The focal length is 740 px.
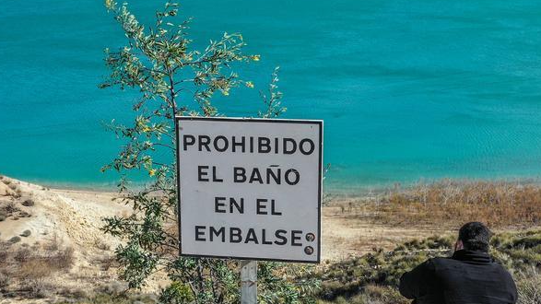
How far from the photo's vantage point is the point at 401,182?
29189 millimetres

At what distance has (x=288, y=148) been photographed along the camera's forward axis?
3597mm

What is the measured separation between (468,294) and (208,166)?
5.43 feet

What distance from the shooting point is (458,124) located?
3899 centimetres

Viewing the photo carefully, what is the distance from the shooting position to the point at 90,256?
1960cm

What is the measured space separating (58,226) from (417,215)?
1089cm

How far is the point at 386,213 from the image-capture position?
77.4ft

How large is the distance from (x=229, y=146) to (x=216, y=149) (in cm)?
7

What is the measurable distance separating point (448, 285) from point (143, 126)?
10.1ft

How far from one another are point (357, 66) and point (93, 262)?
1540 inches

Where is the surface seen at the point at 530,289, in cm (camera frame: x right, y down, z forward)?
(302, 161, 873)

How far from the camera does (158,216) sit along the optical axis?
6.87 meters

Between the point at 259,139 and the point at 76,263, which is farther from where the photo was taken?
the point at 76,263

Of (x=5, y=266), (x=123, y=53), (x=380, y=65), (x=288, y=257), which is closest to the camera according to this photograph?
(x=288, y=257)

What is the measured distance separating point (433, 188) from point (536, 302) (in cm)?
1947

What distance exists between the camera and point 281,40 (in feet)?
225

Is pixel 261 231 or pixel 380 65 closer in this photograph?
pixel 261 231

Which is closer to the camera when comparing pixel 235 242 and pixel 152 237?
pixel 235 242

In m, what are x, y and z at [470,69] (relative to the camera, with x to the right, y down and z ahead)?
(14.79, -6.11, 55.62)

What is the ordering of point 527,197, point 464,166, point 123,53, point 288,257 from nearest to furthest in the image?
point 288,257 → point 123,53 → point 527,197 → point 464,166

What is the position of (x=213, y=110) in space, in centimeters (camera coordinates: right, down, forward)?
(-55, -40, 704)

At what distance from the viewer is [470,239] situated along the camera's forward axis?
4.23 m

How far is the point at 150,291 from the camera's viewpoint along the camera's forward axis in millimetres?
16508
